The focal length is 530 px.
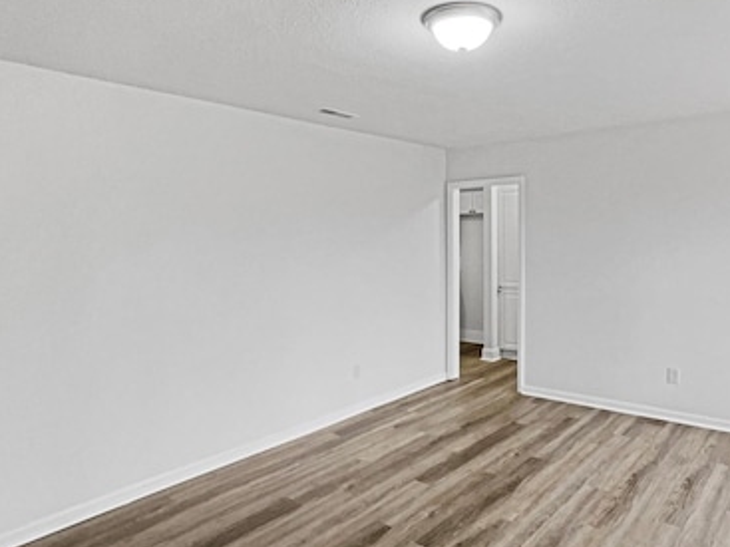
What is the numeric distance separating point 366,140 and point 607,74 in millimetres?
2357

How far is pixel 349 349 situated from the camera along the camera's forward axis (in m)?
4.71

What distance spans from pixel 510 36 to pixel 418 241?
3060 millimetres

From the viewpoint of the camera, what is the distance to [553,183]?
4745mm

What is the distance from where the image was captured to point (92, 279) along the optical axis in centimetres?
330

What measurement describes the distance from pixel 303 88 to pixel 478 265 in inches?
186

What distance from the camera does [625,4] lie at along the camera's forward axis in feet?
6.54

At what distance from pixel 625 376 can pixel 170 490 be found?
356cm

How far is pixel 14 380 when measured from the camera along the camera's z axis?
3.05 metres

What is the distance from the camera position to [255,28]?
2453 millimetres

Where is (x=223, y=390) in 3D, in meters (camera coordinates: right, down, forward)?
(-0.93, 0.80, 3.89)

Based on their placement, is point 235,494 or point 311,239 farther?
point 311,239

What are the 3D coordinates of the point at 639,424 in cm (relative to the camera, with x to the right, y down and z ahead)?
(225, 123, 410)

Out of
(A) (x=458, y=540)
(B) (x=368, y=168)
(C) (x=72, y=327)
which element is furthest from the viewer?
(B) (x=368, y=168)

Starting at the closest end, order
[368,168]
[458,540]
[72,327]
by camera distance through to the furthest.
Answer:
[458,540], [72,327], [368,168]

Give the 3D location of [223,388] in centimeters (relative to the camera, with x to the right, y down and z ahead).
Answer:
(-93, 78, 388)

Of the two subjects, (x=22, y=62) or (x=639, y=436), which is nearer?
(x=22, y=62)

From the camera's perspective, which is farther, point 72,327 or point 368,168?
point 368,168

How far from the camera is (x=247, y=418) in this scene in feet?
13.2

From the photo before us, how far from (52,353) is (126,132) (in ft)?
4.32

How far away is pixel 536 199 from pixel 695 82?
6.56ft

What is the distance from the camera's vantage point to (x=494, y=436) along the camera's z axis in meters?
4.05

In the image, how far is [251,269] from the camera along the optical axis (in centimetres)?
402
